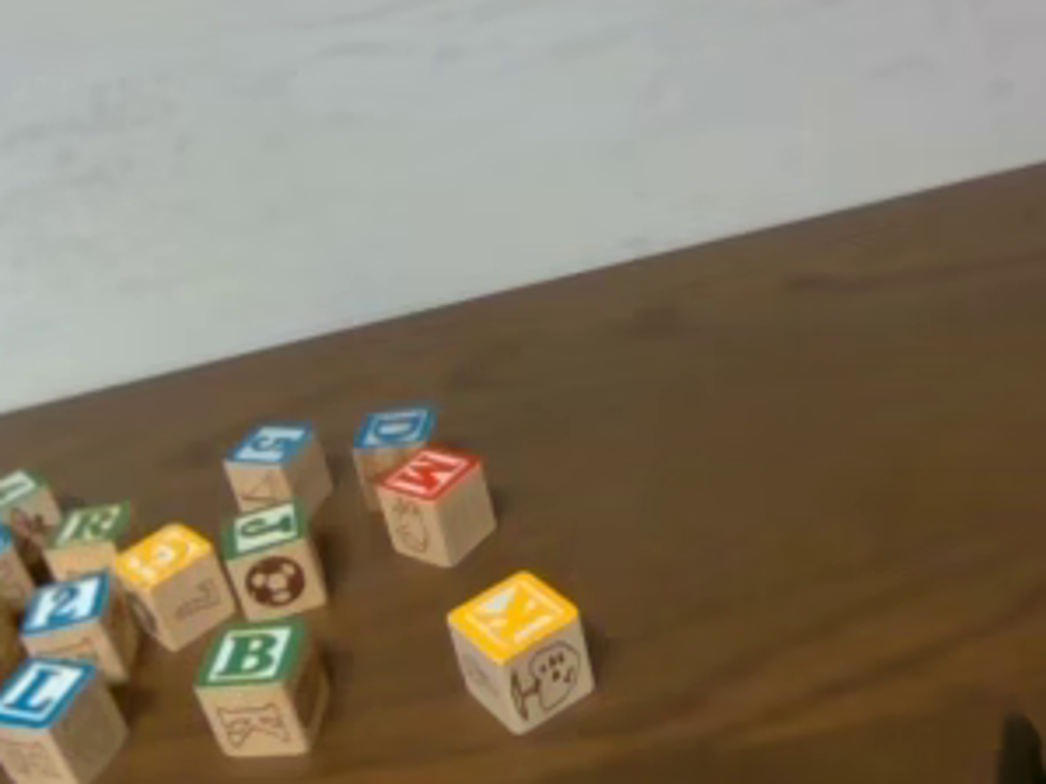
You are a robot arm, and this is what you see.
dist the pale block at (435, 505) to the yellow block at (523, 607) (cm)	7.7
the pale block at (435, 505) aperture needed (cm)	3.7
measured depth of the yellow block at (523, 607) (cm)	33.3
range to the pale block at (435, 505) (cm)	40.1
